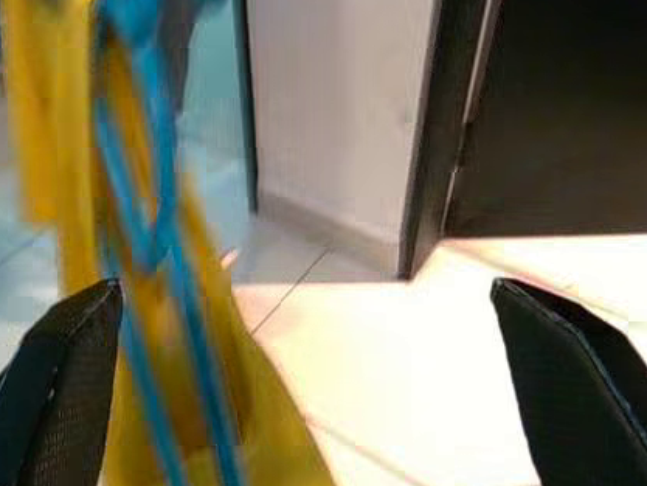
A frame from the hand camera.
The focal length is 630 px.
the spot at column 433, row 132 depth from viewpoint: 38.4 inches.
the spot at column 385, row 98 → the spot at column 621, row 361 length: 37.1 inches.
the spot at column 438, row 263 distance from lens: 50.0 inches.
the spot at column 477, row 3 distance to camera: 34.4 inches.
